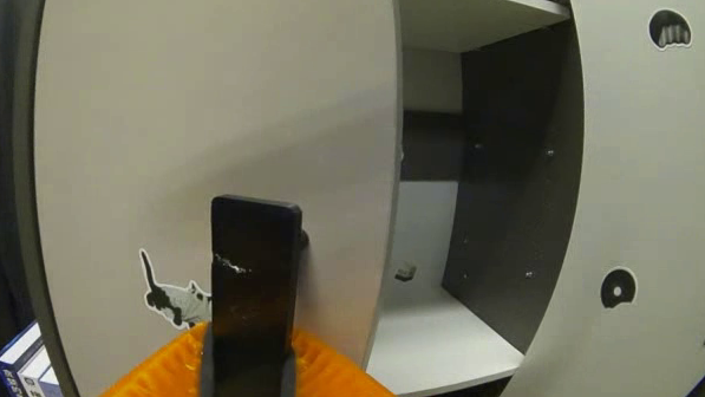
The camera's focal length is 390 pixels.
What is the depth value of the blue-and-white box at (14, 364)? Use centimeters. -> 30.5 cm
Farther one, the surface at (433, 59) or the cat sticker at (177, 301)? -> The surface at (433, 59)
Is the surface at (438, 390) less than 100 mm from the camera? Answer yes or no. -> No
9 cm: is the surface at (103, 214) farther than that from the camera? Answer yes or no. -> Yes
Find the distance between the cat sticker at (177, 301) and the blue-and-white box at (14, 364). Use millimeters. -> 419 mm
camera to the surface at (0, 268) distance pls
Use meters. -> 0.530 m
